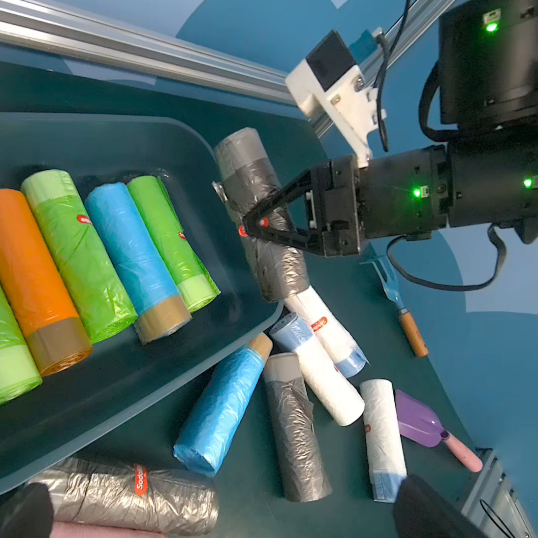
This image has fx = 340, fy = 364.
- nearer to lens (the grey roll at pixel (306, 484) / the orange roll at pixel (39, 298)): The orange roll.
- the grey roll at pixel (306, 484) est. width: 1.7 inches.
- range the bright green roll at pixel (103, 304) to the grey roll at pixel (306, 484): 10.5 inches.
